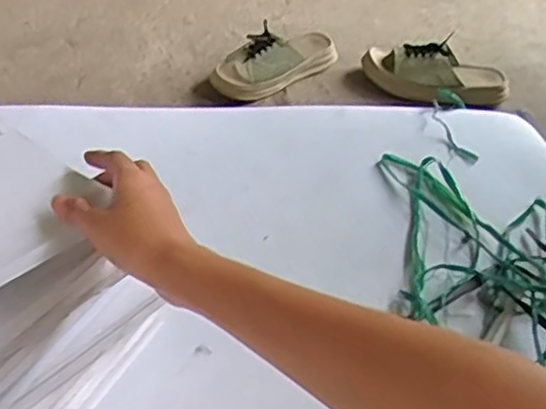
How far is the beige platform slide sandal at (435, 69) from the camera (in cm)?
111.0
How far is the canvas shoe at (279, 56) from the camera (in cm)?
112.0
